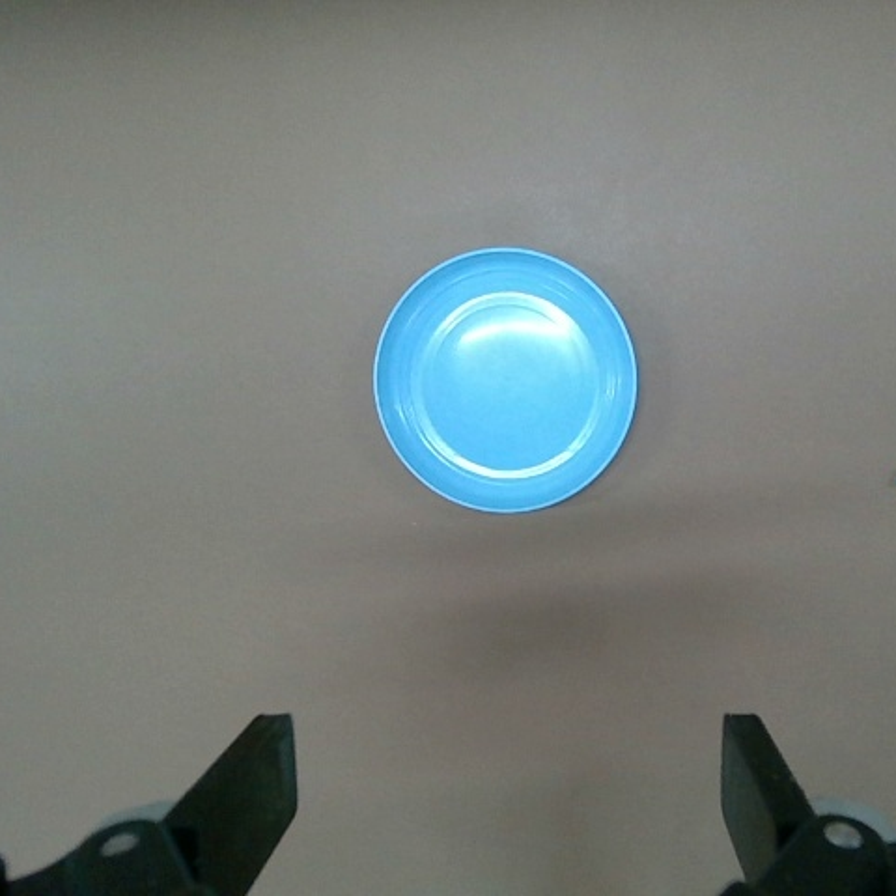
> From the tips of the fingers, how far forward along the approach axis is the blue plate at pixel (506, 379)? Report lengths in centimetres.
Approx. 40.5 cm.
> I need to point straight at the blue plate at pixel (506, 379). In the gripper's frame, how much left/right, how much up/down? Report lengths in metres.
Left: 0.029 m, then up: 0.086 m.
